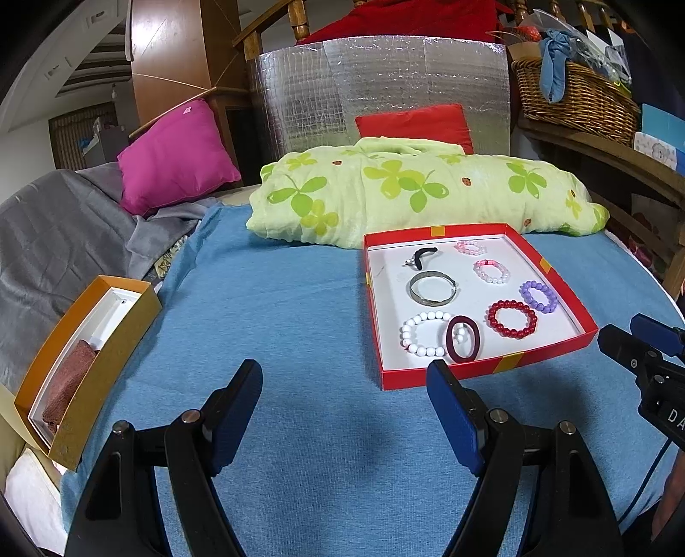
Quick sanity check: the pink pillow at x=175, y=158 more than 10 inches out from the camera?
Yes.

How far into the scene is the spot at x=483, y=126, counting from the camera, in inches? Just the number.
30.0

Distance of the spot at x=305, y=261 from camera < 36 inches?
Yes.

How far is the spot at x=487, y=222 from me, looking through this camera, in inches? Just the number.
16.2

Can you tell me which is farther away, the spot at x=232, y=291 or the spot at x=391, y=357?
spot at x=232, y=291

